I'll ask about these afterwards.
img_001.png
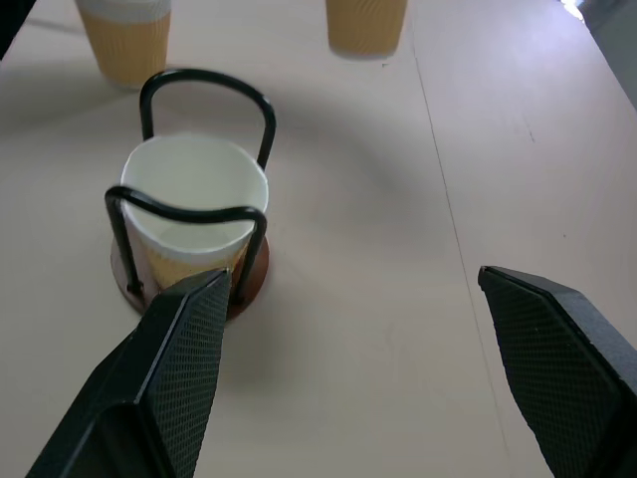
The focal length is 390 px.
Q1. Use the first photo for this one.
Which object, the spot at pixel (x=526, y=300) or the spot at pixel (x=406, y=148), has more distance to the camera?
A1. The spot at pixel (x=406, y=148).

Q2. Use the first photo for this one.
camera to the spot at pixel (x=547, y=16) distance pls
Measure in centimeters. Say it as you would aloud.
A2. Sixty-nine centimetres.

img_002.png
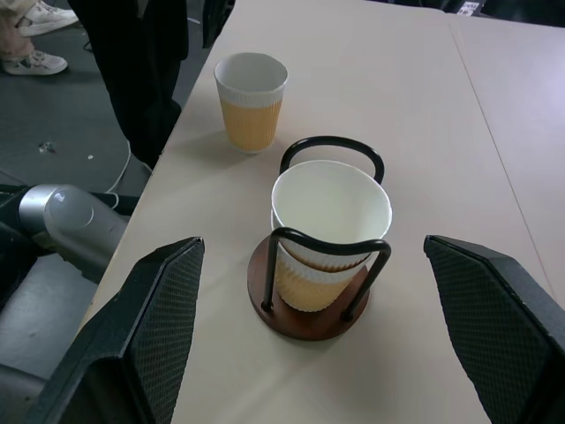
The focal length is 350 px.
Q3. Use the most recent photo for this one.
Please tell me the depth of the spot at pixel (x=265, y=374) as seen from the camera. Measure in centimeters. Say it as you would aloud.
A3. Twenty-six centimetres.

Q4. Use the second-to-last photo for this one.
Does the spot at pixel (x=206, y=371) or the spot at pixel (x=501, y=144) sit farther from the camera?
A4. The spot at pixel (x=501, y=144).

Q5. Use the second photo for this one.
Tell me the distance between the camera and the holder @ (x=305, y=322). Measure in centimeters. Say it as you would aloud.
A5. Twenty-seven centimetres.

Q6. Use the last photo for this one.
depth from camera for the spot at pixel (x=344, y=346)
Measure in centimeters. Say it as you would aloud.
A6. Twenty-seven centimetres.

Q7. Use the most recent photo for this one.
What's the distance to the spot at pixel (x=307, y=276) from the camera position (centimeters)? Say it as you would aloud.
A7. Twenty-two centimetres.

